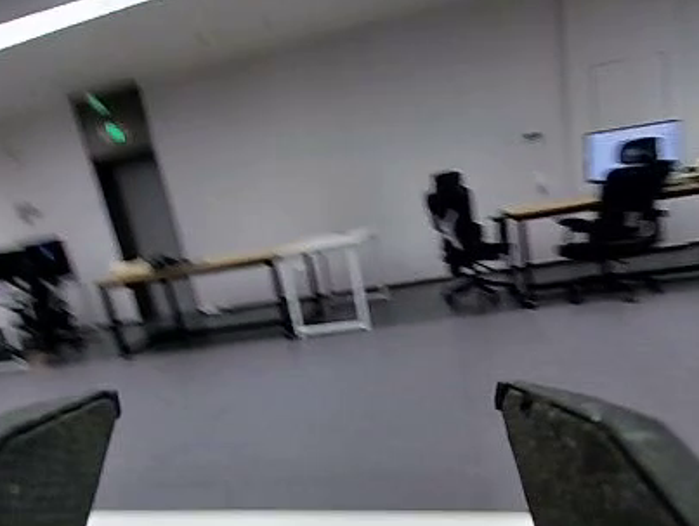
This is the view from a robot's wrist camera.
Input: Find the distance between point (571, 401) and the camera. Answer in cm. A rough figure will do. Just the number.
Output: 8
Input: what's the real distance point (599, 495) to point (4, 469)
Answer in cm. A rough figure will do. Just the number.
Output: 8
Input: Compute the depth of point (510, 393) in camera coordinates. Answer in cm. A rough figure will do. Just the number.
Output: 9
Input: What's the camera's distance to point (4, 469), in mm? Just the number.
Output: 63
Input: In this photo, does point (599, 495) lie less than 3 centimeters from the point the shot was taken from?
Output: No.
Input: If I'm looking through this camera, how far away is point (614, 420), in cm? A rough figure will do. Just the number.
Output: 7
